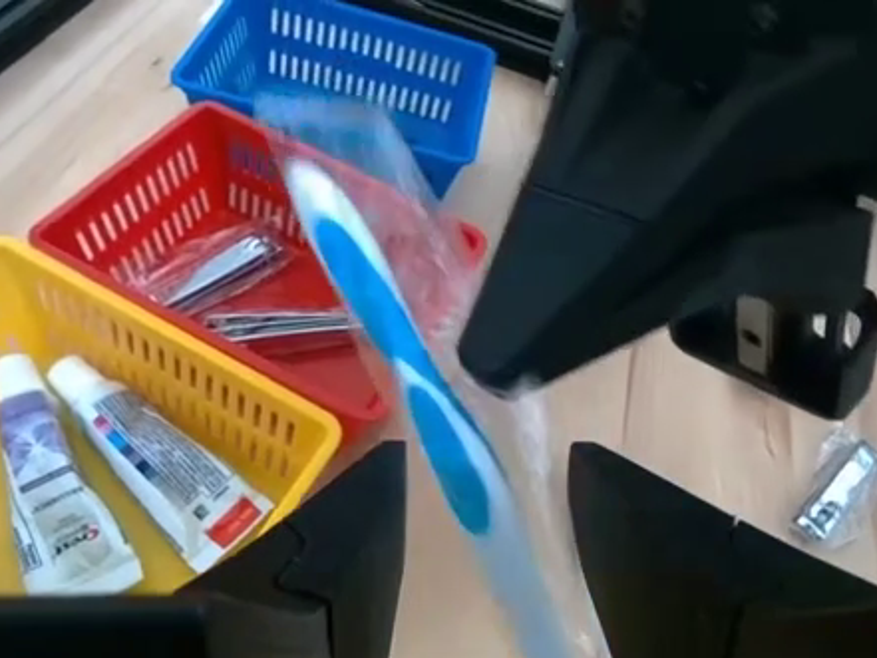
is the red basket seen at <191, 185> farther than 40 centimetres from the gripper fingertips, measured straight-line?
no
Which way sideways should the tube seen at <199, 499> move so that it sits halfway across the photo horizontally?
right
Image-space vertical direction needed to move the red basket seen at <191, 185> onto the toothbrush seen at <470, 476>: up or down?
down
Seen in the photo, is the tube seen at <199, 499> positioned left or right of the toothbrush seen at <470, 476>?
left
To get the toothbrush seen at <470, 476> over to the tube seen at <199, 499>, would it have to move closer to the camera or farther from the camera?
farther
vertically in the picture, does the tube seen at <199, 499> go down or up to reach the red basket seen at <191, 185>?
up
